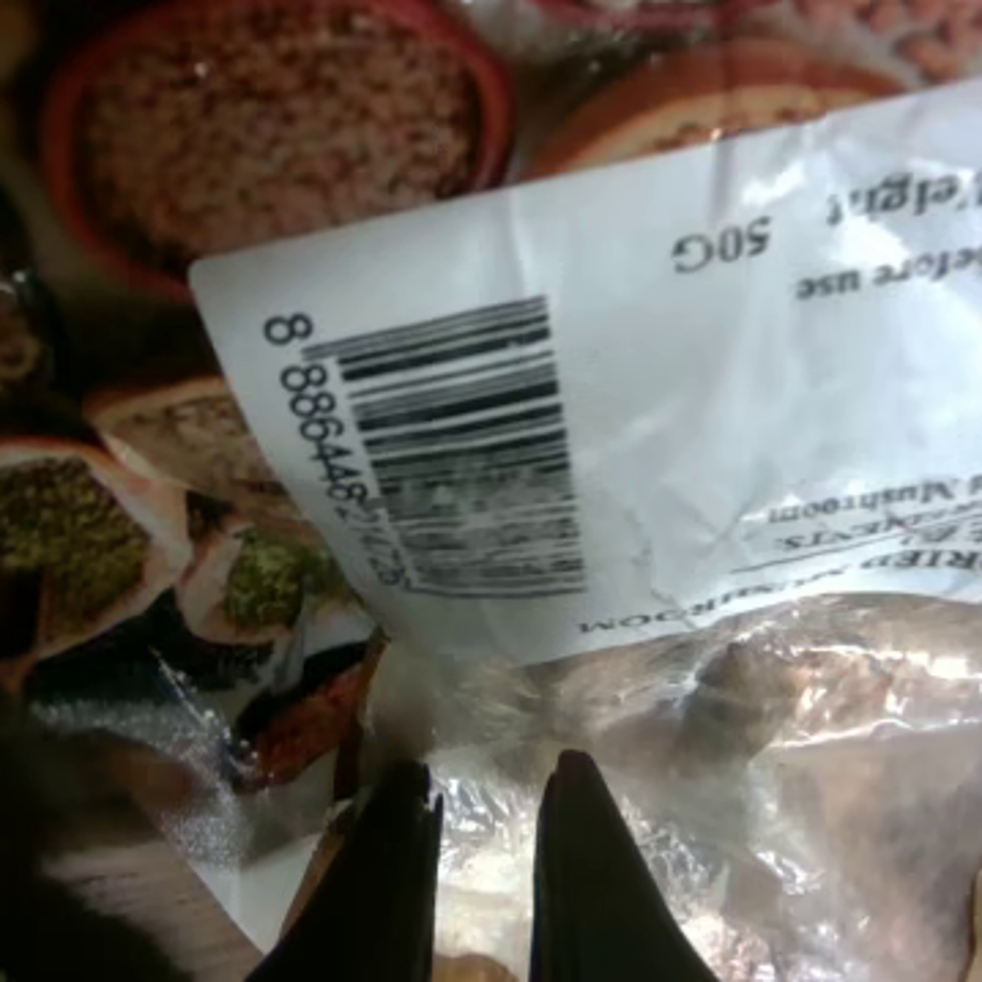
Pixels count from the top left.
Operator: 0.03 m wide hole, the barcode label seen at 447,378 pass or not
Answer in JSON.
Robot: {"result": true}
